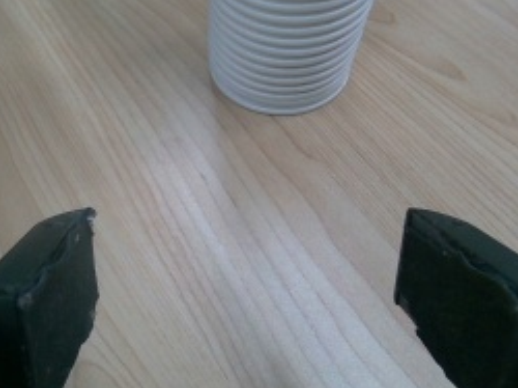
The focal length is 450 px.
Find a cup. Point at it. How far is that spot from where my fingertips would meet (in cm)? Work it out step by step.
Where the fingertips would meet: at (246, 239), depth ≈ 11.2 cm
Cup: at (289, 11), depth ≈ 16.8 cm
Ahead = object depth - fingertip depth = 16.8 - 11.2 = 5.6 cm
Right of the fingertips ≈ 2.1 cm
Down from the fingertips ≈ -8.2 cm
Straight-line distance = sqrt(ahead^2 + right^2 + down^2) = sqrt(5.6^2 + 2.1^2 + (-8.2)^2) = 10.1 cm
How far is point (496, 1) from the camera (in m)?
0.254
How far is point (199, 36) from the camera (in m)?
0.248
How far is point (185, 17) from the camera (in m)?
0.255
